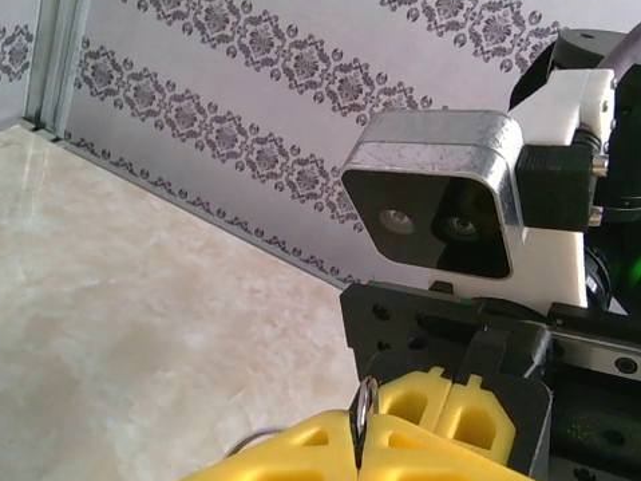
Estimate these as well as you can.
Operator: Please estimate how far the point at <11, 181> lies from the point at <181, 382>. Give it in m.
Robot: 0.300 m
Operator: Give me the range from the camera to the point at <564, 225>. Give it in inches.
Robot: 5.0 in
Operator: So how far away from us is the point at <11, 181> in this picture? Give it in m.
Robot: 0.569 m
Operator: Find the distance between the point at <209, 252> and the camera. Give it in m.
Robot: 0.609 m
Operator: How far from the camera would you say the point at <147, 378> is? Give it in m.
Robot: 0.439 m
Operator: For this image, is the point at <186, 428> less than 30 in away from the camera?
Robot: yes
